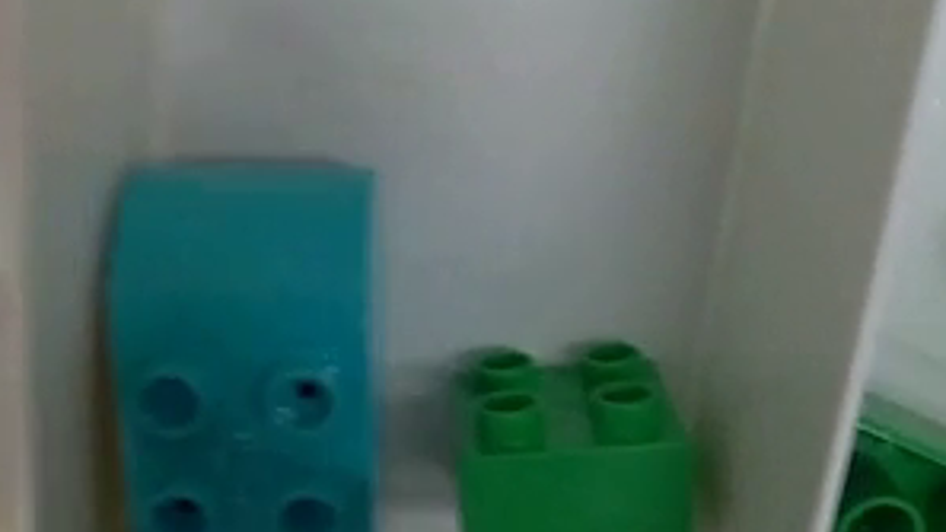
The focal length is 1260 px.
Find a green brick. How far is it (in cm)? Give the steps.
Position in the image: (578, 453)
Edge pixels: (461, 467), (693, 451)
Size in pixels = √((693 − 461)² + (467 − 451)²) = 233 px
Actual size ≈ 3.1 cm
Distance from the camera = focal length × actual size / size in pixels = 1260 × 3.1 / 233 = 16.8 cm
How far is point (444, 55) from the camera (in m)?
0.181
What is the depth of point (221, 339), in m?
0.150
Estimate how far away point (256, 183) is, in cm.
15.6
